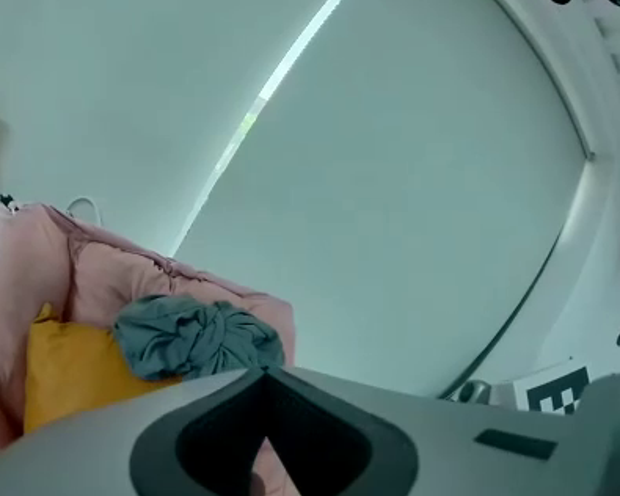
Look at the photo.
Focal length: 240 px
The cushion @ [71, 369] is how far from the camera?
20.3 centimetres, roughly.
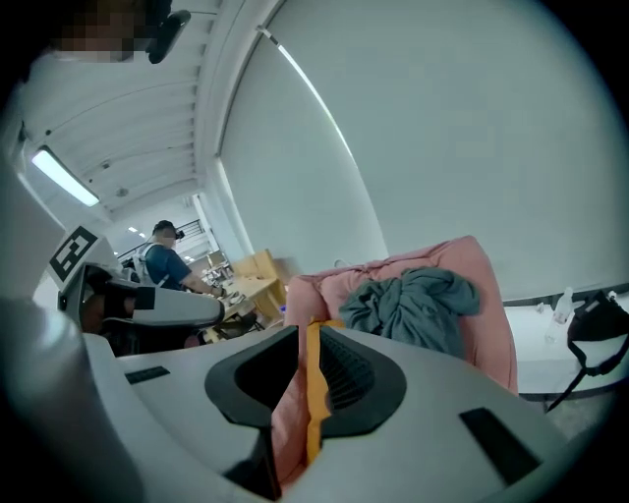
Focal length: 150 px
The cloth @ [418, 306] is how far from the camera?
21.4 centimetres, roughly.
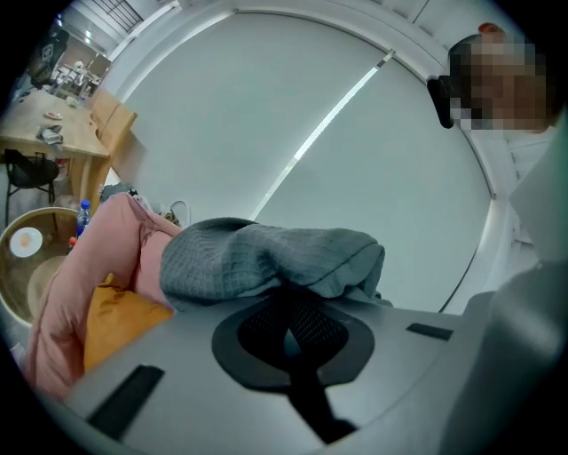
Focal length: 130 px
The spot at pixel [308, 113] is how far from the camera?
54.4 centimetres, roughly.
